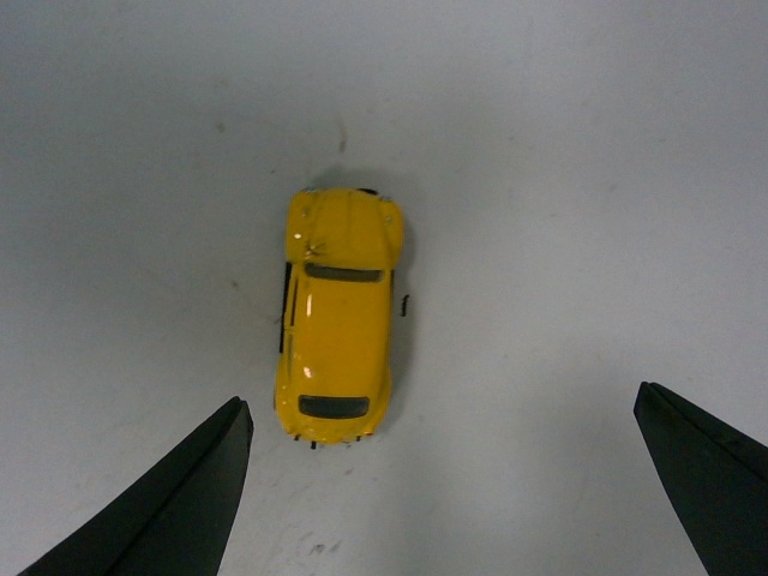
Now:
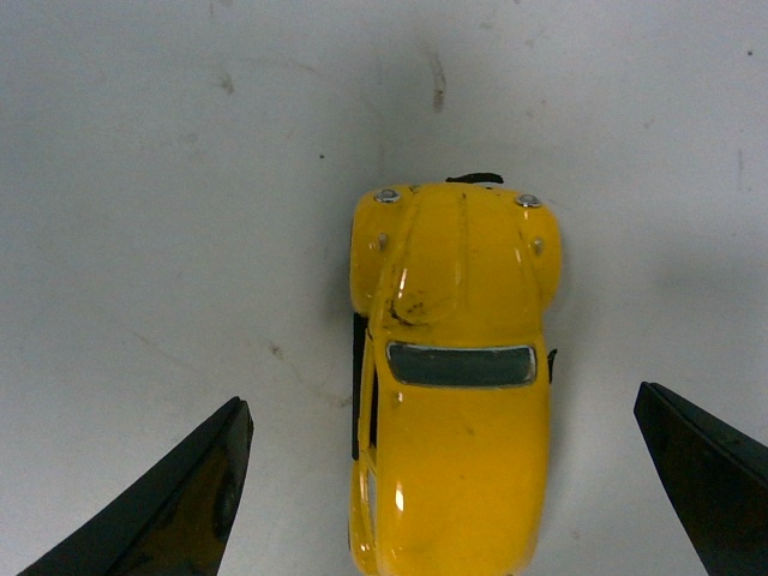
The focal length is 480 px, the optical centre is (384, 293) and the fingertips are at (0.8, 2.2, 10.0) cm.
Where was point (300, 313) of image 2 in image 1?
[253, 262]
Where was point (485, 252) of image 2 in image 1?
[359, 219]
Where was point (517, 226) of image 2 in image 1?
[378, 209]
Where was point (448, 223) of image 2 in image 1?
[341, 204]
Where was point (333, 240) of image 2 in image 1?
[276, 219]
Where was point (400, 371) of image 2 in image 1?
[309, 275]
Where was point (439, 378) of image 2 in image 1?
[331, 277]
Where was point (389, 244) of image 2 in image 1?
[309, 214]
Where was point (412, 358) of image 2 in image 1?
[317, 269]
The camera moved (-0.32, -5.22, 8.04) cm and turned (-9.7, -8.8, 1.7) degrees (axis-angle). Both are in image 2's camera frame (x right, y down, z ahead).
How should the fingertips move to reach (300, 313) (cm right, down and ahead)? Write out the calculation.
Same point in image 1: (253, 262)
Lens distortion: small
With the camera's turn undone = (253, 262) rotated by (9.7, 8.8, -1.7) degrees = (325, 184)
Disparity in y = 184 - 313 = -129 px
Pixels from centre = 184 - 293 = -109 px
Depth = (focal length · move down - pixels from centre · move ahead) / disparity = (480 · (-5.22) - (-109) · 8.04) / (-129) = (-2505.6 - (-876.36)) / (-129) = -1629.24 / (-129) = 12.6 cm
Right of the camera = (x - centre x) · depth / focal length = (300 - 384) · 12.6 / 480 = -2.2 cm
Down from the camera = (y - centre y) · depth / focal length = (313 - 293) · 12.6 / 480 = 0.5 cm
Offset = (right, down, depth) - fingertips = (-2.2, 0.5, 12.6) - (0.8, 2.2, 10.0) = (-3.0, -1.7, 2.6) cm
If I closed now, would that point be between the fingertips? no
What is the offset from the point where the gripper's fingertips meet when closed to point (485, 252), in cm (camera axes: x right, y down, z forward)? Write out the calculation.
Same point in image 1: (359, 219)
Lens distortion: small
With the camera's turn undone = (359, 219) rotated by (9.7, 8.8, -1.7) degrees = (430, 132)
Disparity in y = 132 - 252 = -120 px
Pixels from centre = 132 - 293 = -161 px
Depth = (focal length · move down - pixels from centre · move ahead) / disparity = (480 · (-5.22) - (-161) · 8.04) / (-120) = (-2505.6 - (-1294.44)) / (-120) = -1211.16 / (-120) = 10.1 cm
Right of the camera = (x - centre x) · depth / focal length = (485 - 384) · 10.1 / 480 = 2.1 cm
Down from the camera = (y - centre y) · depth / focal length = (252 - 293) · 10.1 / 480 = -0.9 cm
Offset = (right, down, depth) - fingertips = (2.1, -0.9, 10.1) - (0.8, 2.2, 10.0) = (1.3, -3.1, 0.1) cm
If I closed now, would that point be between the fingertips? no
